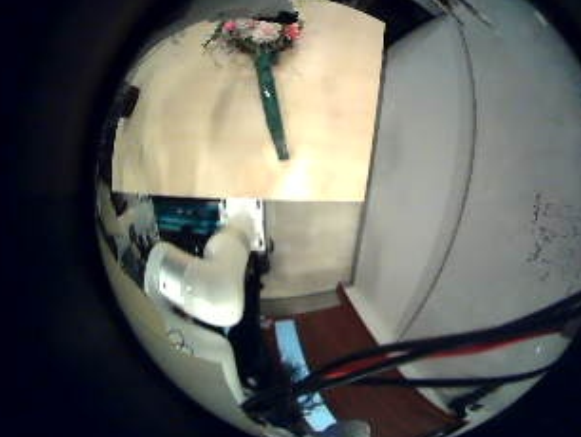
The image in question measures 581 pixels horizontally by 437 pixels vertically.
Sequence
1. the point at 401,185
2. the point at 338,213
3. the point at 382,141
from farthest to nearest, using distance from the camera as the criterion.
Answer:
the point at 338,213 → the point at 382,141 → the point at 401,185

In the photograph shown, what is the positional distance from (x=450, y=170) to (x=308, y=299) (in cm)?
168.7

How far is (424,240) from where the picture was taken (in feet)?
1.726

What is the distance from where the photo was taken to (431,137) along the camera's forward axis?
0.390 meters

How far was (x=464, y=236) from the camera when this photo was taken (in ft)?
0.972

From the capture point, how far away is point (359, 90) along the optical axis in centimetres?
28.3

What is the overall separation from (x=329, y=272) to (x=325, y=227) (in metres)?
0.543

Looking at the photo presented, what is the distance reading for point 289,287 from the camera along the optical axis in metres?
1.490

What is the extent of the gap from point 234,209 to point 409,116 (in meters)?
1.039

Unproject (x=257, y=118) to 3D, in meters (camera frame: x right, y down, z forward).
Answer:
(-0.106, -0.245, 0.329)

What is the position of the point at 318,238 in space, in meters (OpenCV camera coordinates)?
(0.235, 0.180, 1.276)

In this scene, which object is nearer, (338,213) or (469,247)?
(469,247)

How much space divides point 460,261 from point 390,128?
38.15 inches

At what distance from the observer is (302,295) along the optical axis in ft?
5.100

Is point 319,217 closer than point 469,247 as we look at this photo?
No

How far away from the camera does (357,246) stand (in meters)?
1.297

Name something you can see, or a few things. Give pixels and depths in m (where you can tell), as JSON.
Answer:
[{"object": "table", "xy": [215, 135]}, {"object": "pale wall", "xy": [452, 164], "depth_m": 0.309}]

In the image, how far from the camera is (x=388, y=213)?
0.827 metres
